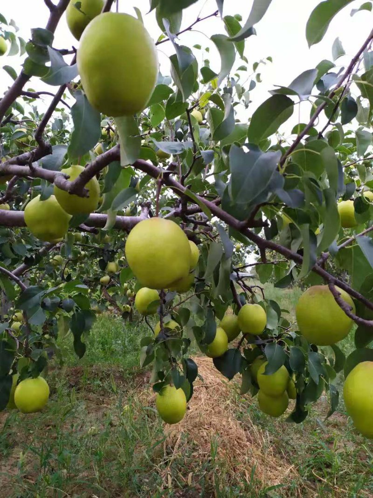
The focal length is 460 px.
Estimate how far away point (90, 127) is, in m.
0.52
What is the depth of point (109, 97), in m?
0.45
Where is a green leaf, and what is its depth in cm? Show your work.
Location: (83, 127)
Edges: (81, 156), (85, 95)
Apparent size = √((85 − 81)² + (156 − 95)²) = 61 px
Actual size ≈ 6.9 cm
Depth = focal length × actual size / apparent size = 460 × 6.9 / 61 = 52.0 cm
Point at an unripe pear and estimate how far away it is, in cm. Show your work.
Location: (322, 316)
Edges: (310, 287), (335, 342)
Apparent size = √((335 − 310)² + (342 − 287)²) = 60 px
Actual size ≈ 7.8 cm
Depth = focal length × actual size / apparent size = 460 × 7.8 / 60 = 59.8 cm
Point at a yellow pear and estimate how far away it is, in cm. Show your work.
Location: (117, 64)
Edges: (111, 12), (123, 114)
Apparent size = √((123 − 111)² + (114 − 12)²) = 103 px
Actual size ≈ 10.0 cm
Depth = focal length × actual size / apparent size = 460 × 10.0 / 103 = 44.7 cm
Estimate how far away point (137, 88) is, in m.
0.45
